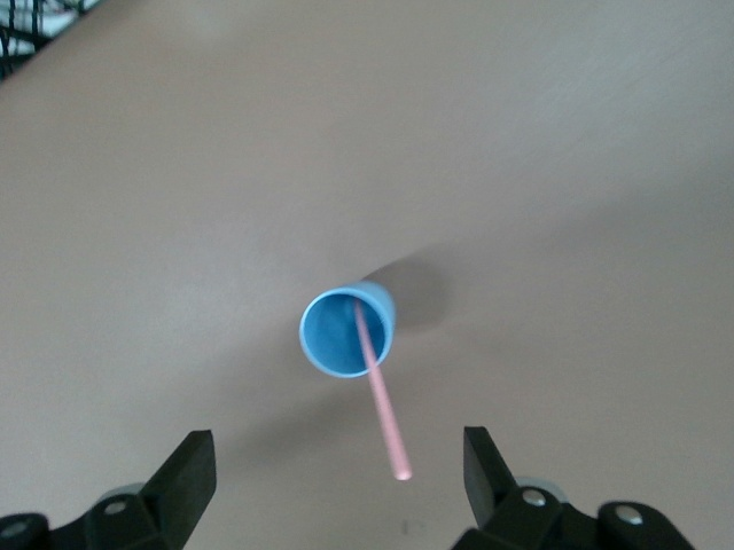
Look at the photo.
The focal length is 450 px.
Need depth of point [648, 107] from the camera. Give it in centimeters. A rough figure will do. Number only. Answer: 40
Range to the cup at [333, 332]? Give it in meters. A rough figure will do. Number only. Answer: 0.45
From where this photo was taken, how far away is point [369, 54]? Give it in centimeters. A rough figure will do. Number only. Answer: 44
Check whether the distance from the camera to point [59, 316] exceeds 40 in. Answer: No.
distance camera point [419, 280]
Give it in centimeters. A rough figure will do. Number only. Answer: 47
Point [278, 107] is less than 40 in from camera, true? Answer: Yes.
